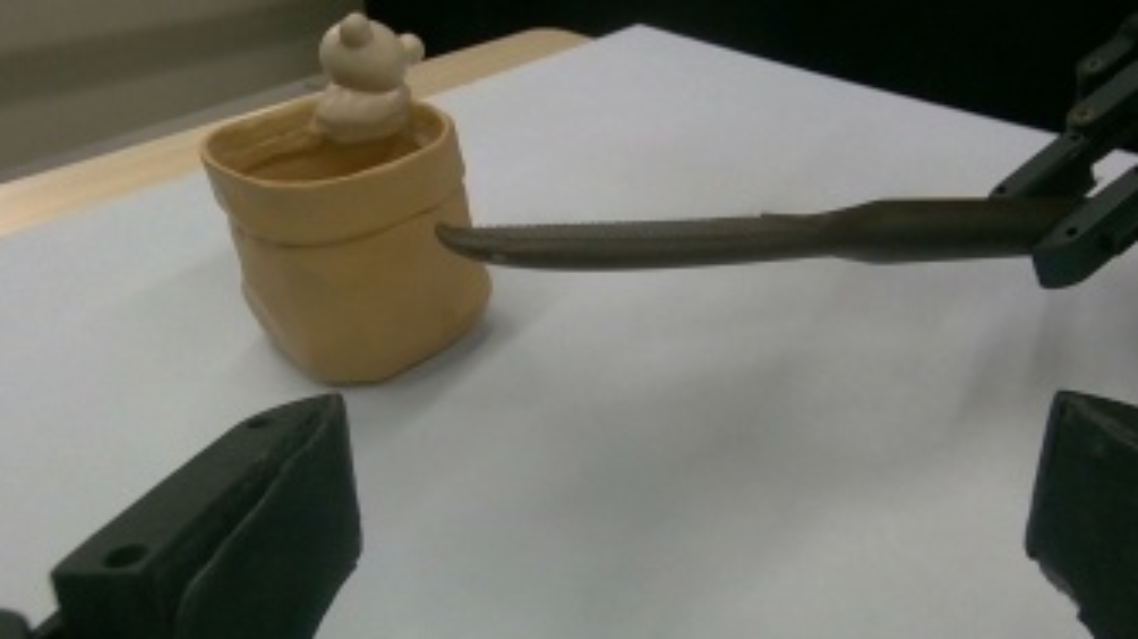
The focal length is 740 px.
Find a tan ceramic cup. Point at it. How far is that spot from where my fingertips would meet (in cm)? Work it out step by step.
Where the fingertips would meet: pixel (678, 426), depth ≈ 11.4 cm
Tan ceramic cup: pixel (361, 294), depth ≈ 23.0 cm
Forward = object depth − fingertip depth = 23.0 − 11.4 = 11.6 cm
Right of the fingertips ≈ -8.9 cm
Down from the fingertips ≈ -3.4 cm
Distance = √(forward² + right² + down²) = √(11.6² + (-8.9)² + (-3.4)²) = 15.0 cm
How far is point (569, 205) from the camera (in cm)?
36.7
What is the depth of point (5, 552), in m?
0.197
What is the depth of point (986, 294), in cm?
33.2
